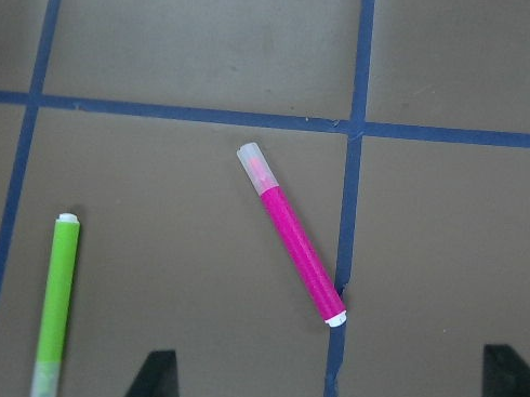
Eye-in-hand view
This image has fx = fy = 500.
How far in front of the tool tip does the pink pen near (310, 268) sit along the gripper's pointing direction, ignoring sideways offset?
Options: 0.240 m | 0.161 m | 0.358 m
0.161 m
